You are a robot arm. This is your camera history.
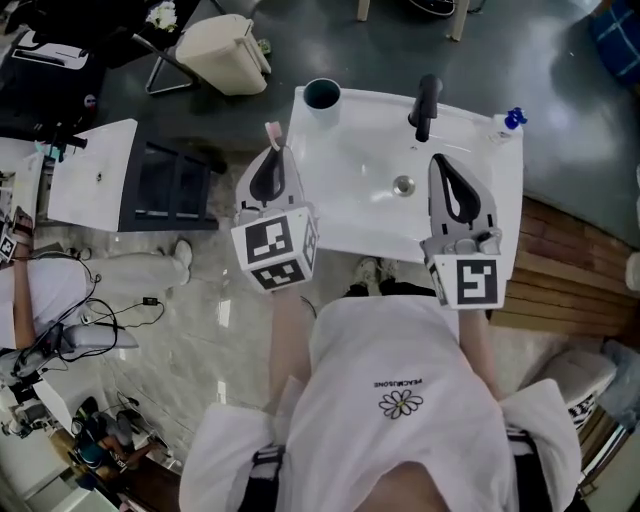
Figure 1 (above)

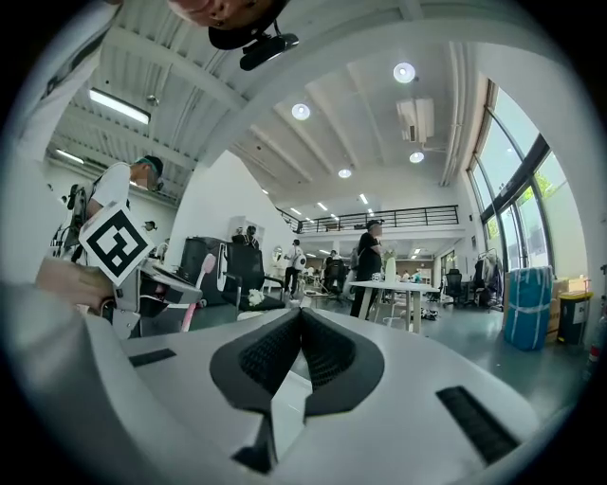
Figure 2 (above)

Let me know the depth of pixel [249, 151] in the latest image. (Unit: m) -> Around 5.49 m.
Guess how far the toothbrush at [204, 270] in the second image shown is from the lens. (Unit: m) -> Around 0.23 m.
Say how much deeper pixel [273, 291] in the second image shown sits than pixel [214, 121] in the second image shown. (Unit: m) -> Around 2.79 m.
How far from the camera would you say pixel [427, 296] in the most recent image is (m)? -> Around 4.97 m.
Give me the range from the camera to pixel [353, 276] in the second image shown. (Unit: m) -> Around 1.96 m.
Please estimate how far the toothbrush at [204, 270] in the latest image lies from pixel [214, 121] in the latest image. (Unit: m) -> Around 2.38 m.
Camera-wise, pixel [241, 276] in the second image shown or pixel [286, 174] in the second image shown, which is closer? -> Pixel [241, 276] in the second image shown.
